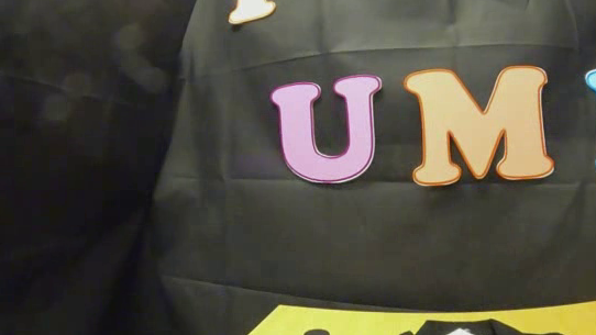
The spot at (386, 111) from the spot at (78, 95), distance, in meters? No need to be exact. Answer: 0.72
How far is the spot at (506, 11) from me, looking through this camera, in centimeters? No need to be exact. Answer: 65
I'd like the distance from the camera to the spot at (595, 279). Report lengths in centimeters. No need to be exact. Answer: 54
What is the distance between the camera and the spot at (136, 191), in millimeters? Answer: 869
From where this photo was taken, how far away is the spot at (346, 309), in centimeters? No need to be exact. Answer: 79
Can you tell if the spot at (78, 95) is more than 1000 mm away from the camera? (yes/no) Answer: no
